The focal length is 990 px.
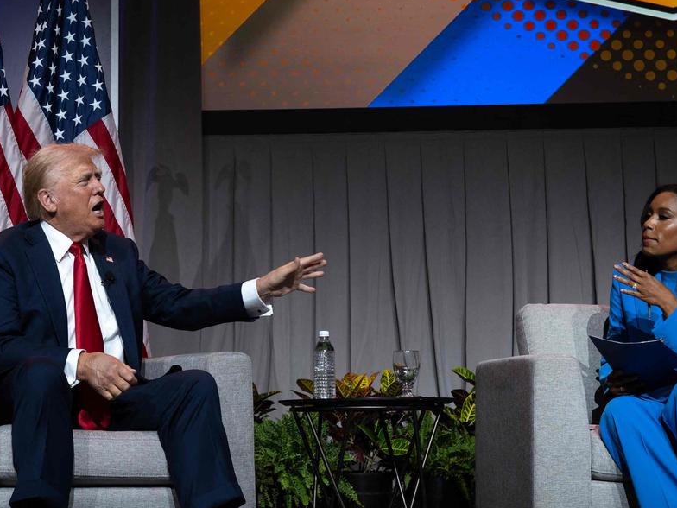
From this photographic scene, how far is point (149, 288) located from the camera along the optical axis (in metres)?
2.98

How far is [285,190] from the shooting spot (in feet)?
17.7

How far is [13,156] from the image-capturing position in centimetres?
422

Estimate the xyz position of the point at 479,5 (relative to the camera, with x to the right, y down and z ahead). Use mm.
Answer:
(721, -1267, 5016)

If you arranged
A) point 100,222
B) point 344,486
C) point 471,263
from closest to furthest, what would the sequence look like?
point 100,222
point 344,486
point 471,263

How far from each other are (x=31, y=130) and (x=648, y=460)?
298cm

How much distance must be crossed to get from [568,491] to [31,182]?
68.2 inches

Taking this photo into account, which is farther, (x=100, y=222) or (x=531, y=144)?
(x=531, y=144)

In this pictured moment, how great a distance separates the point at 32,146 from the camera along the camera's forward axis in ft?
14.0

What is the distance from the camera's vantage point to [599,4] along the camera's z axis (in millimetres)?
4985

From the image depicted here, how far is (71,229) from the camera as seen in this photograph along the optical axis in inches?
111

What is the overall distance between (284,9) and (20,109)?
148 centimetres

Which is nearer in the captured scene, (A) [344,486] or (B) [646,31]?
(A) [344,486]

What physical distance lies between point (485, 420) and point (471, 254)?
232 centimetres

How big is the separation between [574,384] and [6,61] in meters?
3.93

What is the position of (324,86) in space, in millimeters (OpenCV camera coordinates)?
(-72, -850, 5014)

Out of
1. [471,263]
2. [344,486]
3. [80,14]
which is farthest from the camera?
[471,263]

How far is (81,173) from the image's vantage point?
2849mm

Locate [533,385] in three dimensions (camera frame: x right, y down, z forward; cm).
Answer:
(52, 35, 264)

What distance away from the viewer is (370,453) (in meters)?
4.09

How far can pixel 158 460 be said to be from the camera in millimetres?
2436

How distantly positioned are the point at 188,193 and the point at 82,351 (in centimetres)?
277
